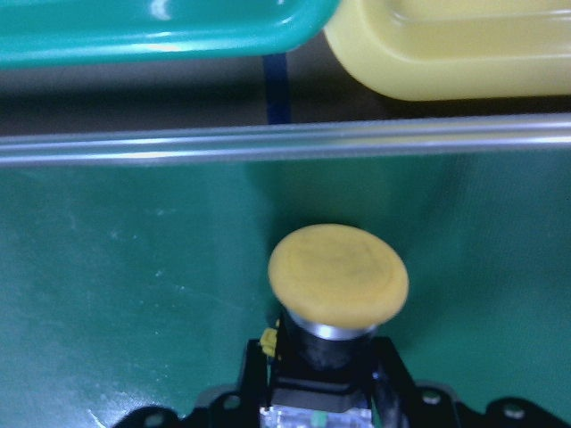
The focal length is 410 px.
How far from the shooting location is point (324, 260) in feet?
0.405

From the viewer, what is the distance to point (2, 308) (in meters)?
0.165

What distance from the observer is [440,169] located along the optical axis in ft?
0.401

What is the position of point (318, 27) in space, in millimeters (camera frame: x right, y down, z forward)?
(11, -62, 138)

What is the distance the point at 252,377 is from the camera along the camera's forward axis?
0.131 metres

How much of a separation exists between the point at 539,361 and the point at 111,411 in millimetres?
183

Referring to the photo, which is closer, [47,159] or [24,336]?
[47,159]

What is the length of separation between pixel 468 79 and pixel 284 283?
96mm

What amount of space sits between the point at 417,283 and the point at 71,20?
0.162 metres

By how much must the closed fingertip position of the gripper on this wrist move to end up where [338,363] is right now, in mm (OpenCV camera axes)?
(4, -12, -34)

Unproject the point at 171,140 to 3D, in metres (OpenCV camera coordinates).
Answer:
(-0.037, -0.024, 0.134)

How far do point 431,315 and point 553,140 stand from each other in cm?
7.0

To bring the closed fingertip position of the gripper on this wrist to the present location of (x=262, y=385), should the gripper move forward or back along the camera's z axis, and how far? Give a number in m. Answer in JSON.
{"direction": "back", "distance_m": 0.033}

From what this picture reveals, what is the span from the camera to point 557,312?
14.4 centimetres

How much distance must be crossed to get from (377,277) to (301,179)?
0.122 ft

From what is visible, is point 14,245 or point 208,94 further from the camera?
point 208,94

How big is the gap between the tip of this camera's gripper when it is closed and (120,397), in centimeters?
9.3

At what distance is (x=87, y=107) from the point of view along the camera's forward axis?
0.628ft

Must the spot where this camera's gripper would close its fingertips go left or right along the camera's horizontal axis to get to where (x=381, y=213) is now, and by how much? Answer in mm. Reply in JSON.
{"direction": "right", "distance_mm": 18}

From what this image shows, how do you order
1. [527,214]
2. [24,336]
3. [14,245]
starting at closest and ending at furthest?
[527,214]
[14,245]
[24,336]

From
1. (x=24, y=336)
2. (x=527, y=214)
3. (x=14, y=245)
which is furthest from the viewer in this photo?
(x=24, y=336)

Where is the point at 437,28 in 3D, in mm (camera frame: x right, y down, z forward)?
(58, -72, 159)

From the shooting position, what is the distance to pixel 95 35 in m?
0.151

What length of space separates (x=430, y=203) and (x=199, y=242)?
0.077 m

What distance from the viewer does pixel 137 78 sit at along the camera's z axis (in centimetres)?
18.3

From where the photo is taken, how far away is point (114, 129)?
195 mm

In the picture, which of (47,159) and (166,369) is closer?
(47,159)
